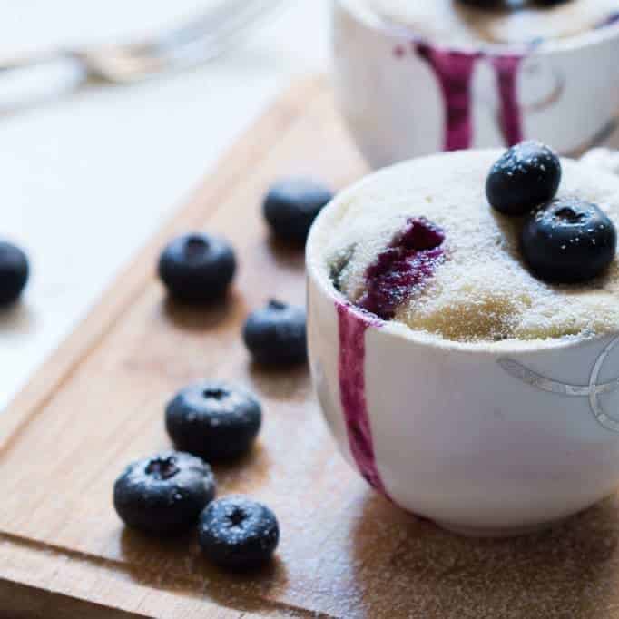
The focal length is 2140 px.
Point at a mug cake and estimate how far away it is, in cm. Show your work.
Location: (494, 332)
Edge pixels: (479, 533), (507, 151)
Size in pixels = sqrt((507 - 479)**2 + (533 - 151)**2) = 383 px
Physical size ~ 7.0 cm
Distance = focal length * physical size / size in pixels = 2140 * 7.0 / 383 = 39.1 cm
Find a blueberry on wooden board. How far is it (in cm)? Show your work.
Location: (163, 493)
Edge pixels: (114, 506), (214, 478)
Size in pixels = sqrt((214 - 114)**2 + (506 - 478)**2) = 104 px
Physical size ~ 2.0 cm
Distance = focal length * physical size / size in pixels = 2140 * 2.0 / 104 = 41.2 cm
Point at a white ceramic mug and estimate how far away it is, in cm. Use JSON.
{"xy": [488, 407], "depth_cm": 37.9}
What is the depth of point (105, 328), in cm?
46.9
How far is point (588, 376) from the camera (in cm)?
38.1
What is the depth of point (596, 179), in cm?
41.4
